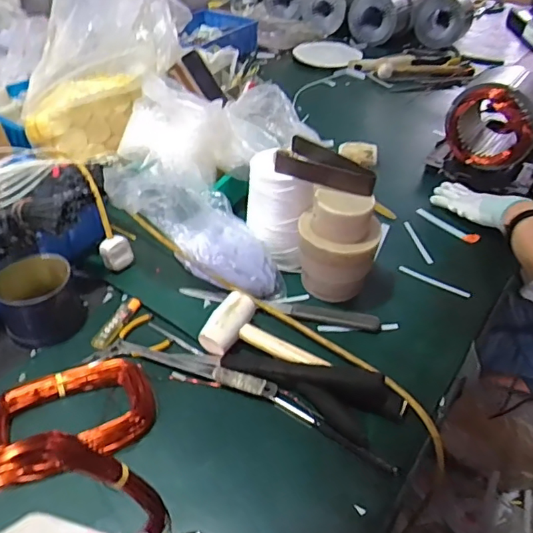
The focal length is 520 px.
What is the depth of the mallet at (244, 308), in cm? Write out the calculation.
Edge pixels: (232, 291), (325, 366)
Physical span: about 14.7 cm
Apparent span = sqrt((325 - 232)^2 + (366 - 291)^2) = 119 px
Depth = focal length * physical span / apparent span = 520 * 14.7 / 119 = 64.2 cm
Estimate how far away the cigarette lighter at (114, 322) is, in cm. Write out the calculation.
Edge pixels: (137, 298), (95, 349)
Physical span: about 8.8 cm
Apparent span = sqrt((137 - 95)^2 + (349 - 298)^2) = 66 px
Depth = focal length * physical span / apparent span = 520 * 8.8 / 66 = 69.3 cm
